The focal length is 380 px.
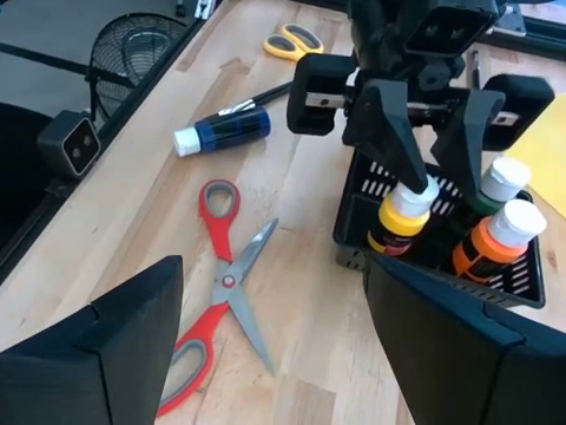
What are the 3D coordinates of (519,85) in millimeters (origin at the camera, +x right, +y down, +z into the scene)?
(166, -90, 286)

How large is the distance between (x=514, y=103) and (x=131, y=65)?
1.138 meters

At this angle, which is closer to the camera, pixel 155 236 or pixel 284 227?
pixel 155 236

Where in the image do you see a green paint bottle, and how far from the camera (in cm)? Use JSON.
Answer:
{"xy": [495, 187], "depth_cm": 29.3}

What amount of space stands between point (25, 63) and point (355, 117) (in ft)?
6.662

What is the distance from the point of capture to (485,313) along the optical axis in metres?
0.077

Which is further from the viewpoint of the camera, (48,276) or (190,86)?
(190,86)

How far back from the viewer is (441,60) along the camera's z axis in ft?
0.926

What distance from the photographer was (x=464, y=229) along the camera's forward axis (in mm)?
321

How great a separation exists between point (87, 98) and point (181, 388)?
1704 millimetres

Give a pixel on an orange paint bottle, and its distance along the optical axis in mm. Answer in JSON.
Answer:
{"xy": [487, 241], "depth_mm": 283}

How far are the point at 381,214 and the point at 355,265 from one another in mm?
57

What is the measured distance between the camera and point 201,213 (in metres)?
0.348

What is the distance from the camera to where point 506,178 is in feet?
0.940

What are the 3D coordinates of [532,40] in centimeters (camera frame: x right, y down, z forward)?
(35.4, -24.5, 58.0)

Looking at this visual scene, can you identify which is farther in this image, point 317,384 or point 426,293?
point 317,384

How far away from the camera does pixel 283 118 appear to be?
44.3 cm

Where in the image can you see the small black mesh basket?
(426, 241)

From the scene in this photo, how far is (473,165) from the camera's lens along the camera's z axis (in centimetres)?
25.9

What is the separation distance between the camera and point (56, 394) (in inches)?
1.80

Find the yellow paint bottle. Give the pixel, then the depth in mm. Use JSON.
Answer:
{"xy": [399, 218], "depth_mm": 280}
